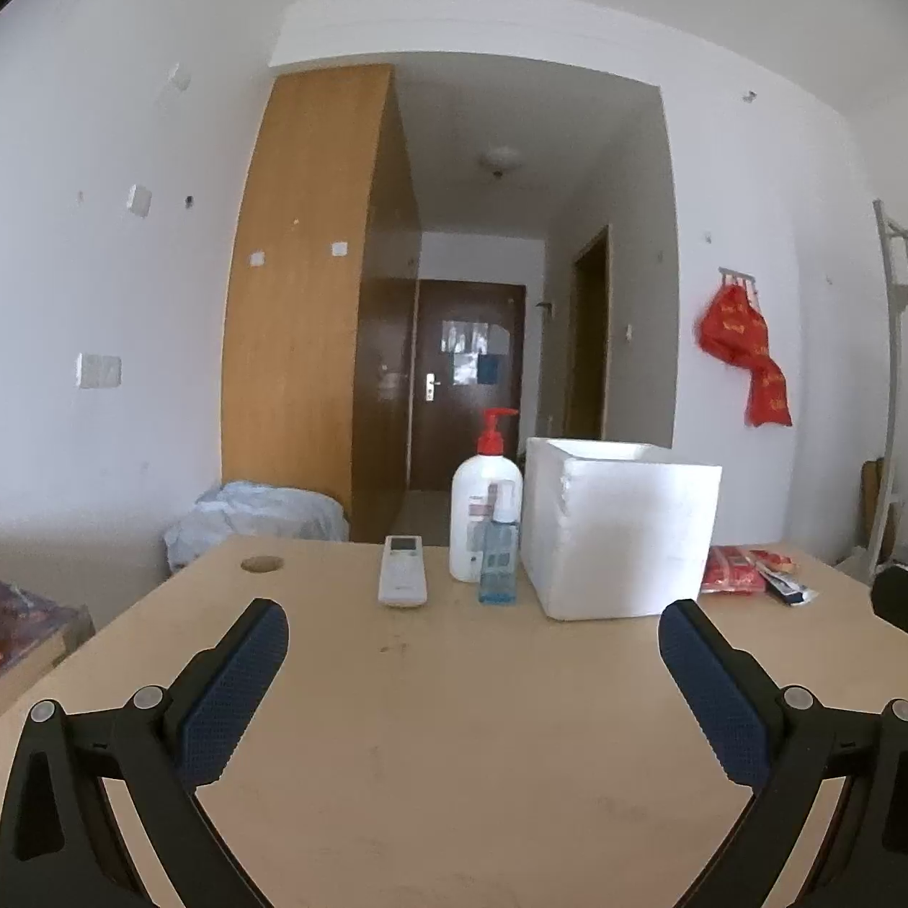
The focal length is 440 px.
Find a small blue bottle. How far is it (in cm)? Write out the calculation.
Location: (499, 558)
Opposite edges: (496, 603), (502, 480)
Apparent size = sqrt((502 - 496)^2 + (603 - 480)^2) = 123 px
Physical size ≈ 12.8 cm
Distance from the camera = focal length * physical size / apparent size = 440 * 12.8 / 123 = 45.8 cm
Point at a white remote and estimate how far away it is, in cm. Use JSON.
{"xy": [403, 564], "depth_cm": 49.5}
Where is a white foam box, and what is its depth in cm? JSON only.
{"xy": [615, 519], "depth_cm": 38.9}
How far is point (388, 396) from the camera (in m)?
2.538
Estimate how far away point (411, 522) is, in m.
3.169
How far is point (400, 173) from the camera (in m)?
2.122
